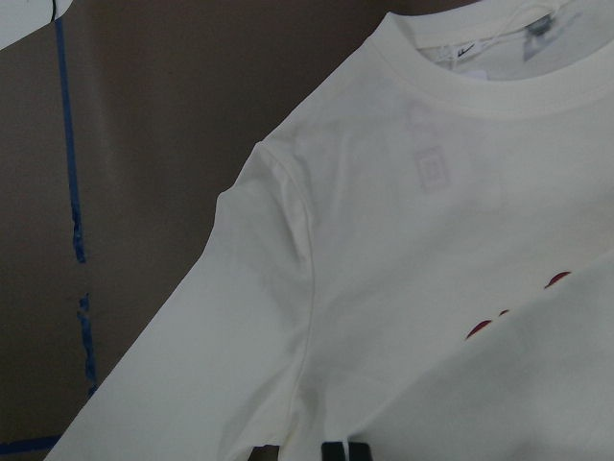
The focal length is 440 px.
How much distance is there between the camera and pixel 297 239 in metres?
0.320

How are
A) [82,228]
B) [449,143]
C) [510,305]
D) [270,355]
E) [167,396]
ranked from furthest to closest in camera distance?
[82,228] → [167,396] → [270,355] → [449,143] → [510,305]

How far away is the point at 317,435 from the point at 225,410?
71mm

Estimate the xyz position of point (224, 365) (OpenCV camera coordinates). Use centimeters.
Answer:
(-6.2, 10.1, 32.7)

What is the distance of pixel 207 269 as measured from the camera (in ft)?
1.128

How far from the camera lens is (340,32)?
33.3cm

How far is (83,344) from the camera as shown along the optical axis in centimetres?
37.9

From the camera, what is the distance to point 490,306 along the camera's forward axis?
26.8cm

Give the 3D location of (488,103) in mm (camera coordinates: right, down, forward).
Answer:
(116, -81, 286)

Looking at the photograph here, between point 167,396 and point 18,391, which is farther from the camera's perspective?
point 18,391

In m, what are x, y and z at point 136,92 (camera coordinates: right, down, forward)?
(-0.153, -0.122, 0.397)

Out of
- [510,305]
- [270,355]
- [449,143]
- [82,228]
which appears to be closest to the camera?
[510,305]

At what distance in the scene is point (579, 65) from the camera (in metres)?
0.270

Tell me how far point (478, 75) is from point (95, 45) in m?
0.350

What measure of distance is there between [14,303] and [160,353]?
17.5 cm

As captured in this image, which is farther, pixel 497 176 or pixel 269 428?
pixel 269 428

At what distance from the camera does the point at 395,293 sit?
11.39 inches

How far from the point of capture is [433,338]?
0.277m

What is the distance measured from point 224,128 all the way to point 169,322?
0.161 meters

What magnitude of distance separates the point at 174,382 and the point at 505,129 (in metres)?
0.297

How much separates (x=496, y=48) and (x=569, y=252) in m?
0.138

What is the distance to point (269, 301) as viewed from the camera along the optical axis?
321 mm

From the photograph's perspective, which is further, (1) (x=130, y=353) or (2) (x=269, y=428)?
(1) (x=130, y=353)
